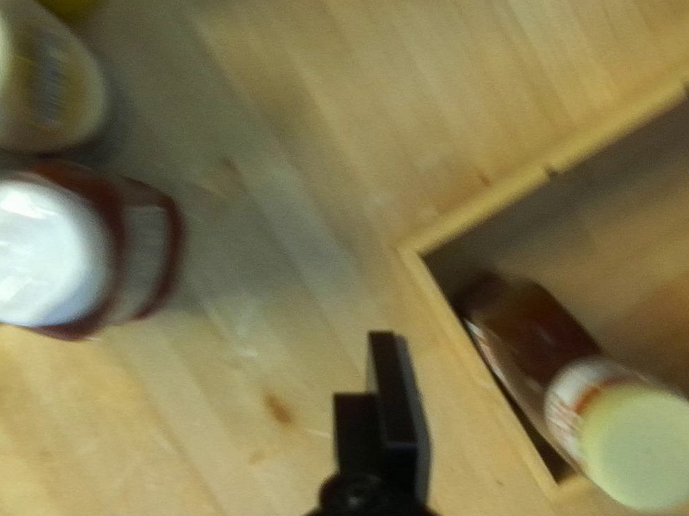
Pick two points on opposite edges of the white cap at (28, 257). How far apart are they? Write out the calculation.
Physical span ≈ 5.4 cm
Opposite edges: (16, 324), (44, 179)
Span in the image = √((44 − 16)² + (324 − 179)²) = 148 px
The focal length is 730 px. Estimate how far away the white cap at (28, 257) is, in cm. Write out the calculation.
Distance = focal length × physical span / span in the image = 730 × 5.4 / 148 = 26.6 cm
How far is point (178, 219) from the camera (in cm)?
39.5
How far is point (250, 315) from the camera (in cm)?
41.8
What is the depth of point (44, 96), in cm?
30.7
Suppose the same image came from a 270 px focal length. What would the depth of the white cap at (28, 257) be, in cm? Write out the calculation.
Distance = focal length × physical span / span in the image = 270 × 5.4 / 148 = 9.9 cm
